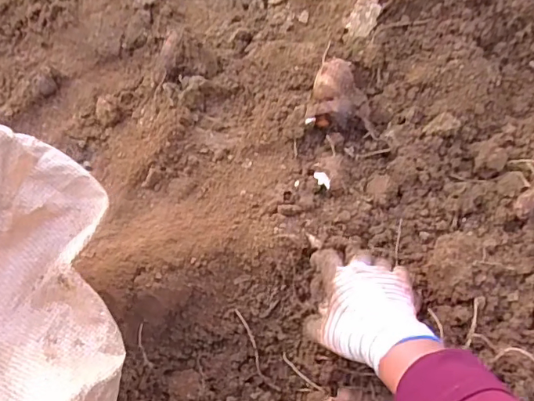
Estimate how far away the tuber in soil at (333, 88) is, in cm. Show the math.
Opposite edges: (338, 58), (321, 126)
Real span ~ 9.4 cm
Span in pixels = sqrt((338 - 321)**2 + (126 - 58)**2) = 70 px
Focal length ~ 490 px
Depth = focal length * real span / span in pixels = 490 * 9.4 / 70 = 65.8 cm
